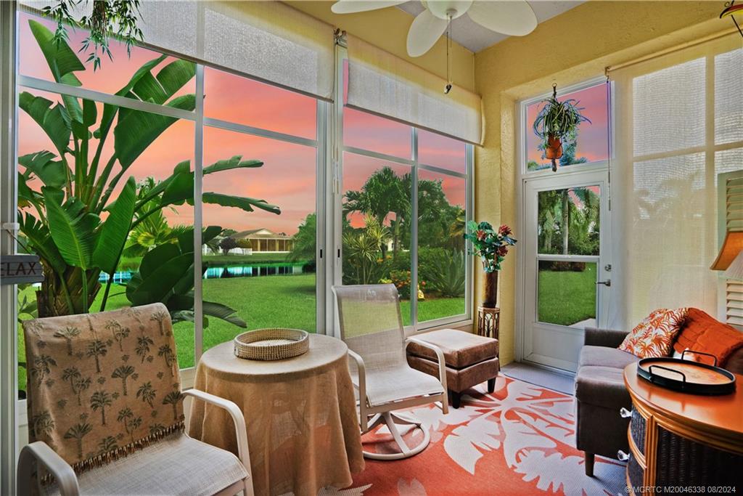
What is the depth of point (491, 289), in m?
3.799
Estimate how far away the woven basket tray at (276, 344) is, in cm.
196.0
